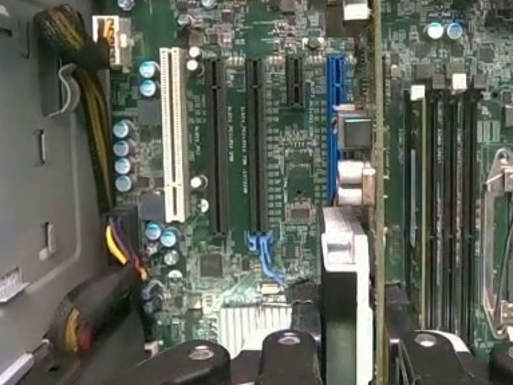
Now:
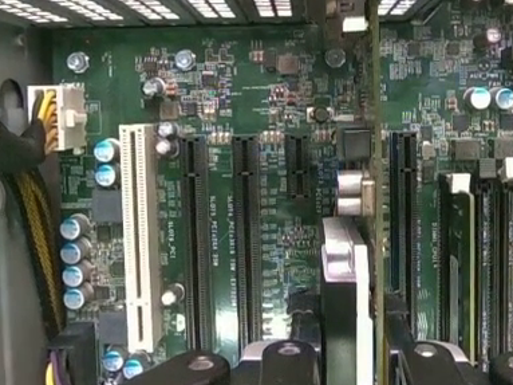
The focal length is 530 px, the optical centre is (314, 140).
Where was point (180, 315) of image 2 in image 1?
[203, 200]
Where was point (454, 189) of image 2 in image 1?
[413, 97]
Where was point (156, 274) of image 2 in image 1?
[186, 166]
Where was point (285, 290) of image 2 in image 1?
[285, 181]
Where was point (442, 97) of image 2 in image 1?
[407, 31]
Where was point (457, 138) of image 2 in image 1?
[418, 63]
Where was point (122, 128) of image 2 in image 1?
[162, 50]
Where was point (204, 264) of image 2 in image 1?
[222, 160]
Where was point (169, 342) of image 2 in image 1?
[195, 222]
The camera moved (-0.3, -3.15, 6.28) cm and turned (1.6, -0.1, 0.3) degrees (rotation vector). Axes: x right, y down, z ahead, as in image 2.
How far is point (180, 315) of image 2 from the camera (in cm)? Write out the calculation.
In image 1: (203, 200)
Lens distortion: small
With the camera's turn undone = (203, 200) rotated by (-1.6, 0.1, -0.3) degrees = (204, 216)
Parallax in y = 216 - 315 = -99 px
Pixels from centre = 216 - 140 = 76 px
Depth = (focal length * move down - pixels from centre * move ahead) / parallax = (530 * (-3.15) - 76 * 6.28) / (-99) = (-1669.5 - 477.28) / (-99) = -2146.78 / (-99) = 21.7 cm
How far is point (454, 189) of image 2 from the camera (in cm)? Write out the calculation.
In image 1: (413, 97)
Lens distortion: small
With the camera's turn undone = (413, 97) rotated by (-1.6, 0.1, -0.3) degrees = (414, 111)
Parallax in y = 111 - 189 = -78 px
Pixels from centre = 111 - 140 = -29 px
Depth = (focal length * move down - pixels from centre * move ahead) / parallax = (530 * (-3.15) - (-29) * 6.28) / (-78) = (-1669.5 - (-182.12)) / (-78) = -1487.38 / (-78) = 19.1 cm
